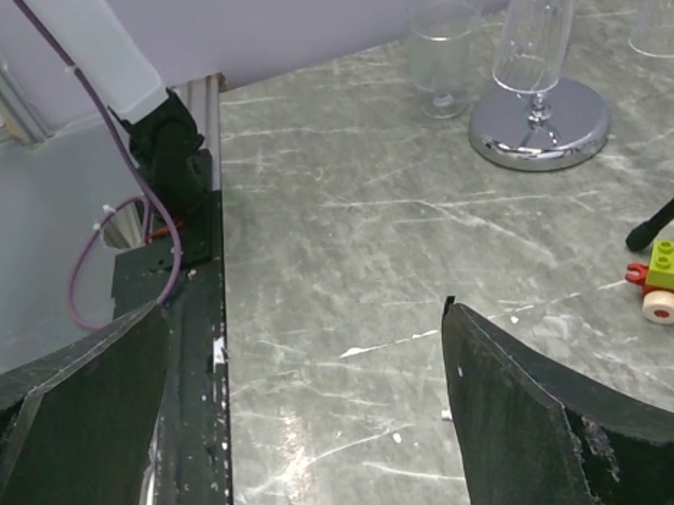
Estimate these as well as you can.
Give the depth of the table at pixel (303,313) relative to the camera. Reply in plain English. I'd say 0.536 metres.
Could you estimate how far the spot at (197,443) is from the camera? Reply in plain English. Around 0.469 metres.
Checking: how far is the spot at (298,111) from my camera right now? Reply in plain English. Close to 0.765 metres.
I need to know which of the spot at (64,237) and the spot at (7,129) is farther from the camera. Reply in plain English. The spot at (7,129) is deeper.
